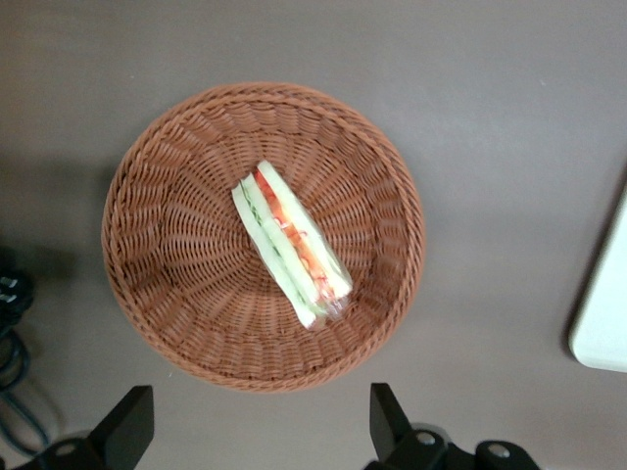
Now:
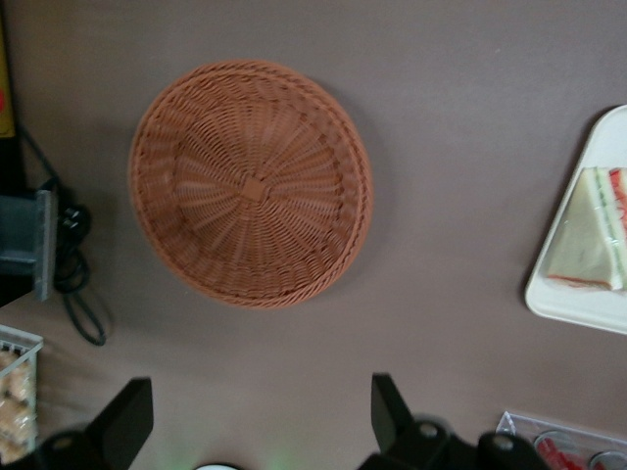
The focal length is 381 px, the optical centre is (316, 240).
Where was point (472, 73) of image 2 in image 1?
[517, 107]
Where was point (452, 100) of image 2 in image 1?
[496, 135]
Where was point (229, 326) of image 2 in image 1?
[228, 413]
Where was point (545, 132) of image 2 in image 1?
[589, 169]
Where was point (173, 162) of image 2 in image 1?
[160, 210]
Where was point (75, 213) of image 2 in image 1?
[13, 283]
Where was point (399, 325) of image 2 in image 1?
[436, 391]
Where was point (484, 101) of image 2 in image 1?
[529, 136]
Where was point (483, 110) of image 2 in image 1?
[528, 146]
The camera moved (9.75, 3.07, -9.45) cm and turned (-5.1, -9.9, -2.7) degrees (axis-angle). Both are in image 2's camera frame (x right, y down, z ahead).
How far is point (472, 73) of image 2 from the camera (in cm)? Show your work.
Match in image 1: (517, 107)
Lens distortion: small
With the camera's turn undone = (517, 107) rotated by (5.1, 9.9, 2.7) degrees = (629, 61)
Disparity in x = 629 - 472 = 157 px
Pixels from centre = 629 - 316 = 313 px
Depth = (focal length * move right - pixels from centre * move ahead) / disparity = (381 * 9.75 - 313 * (-9.45)) / 157 = (3714.75 - (-2957.85)) / 157 = 6672.6 / 157 = 42.5 cm
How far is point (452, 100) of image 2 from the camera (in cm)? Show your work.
Match in image 1: (496, 135)
Lens distortion: small
With the camera's turn undone = (496, 135) rotated by (5.1, 9.9, 2.7) degrees = (599, 95)
Disparity in x = 599 - 452 = 147 px
Pixels from centre = 599 - 316 = 283 px
Depth = (focal length * move right - pixels from centre * move ahead) / disparity = (381 * 9.75 - 283 * (-9.45)) / 147 = (3714.75 - (-2674.35)) / 147 = 6389.1 / 147 = 43.5 cm
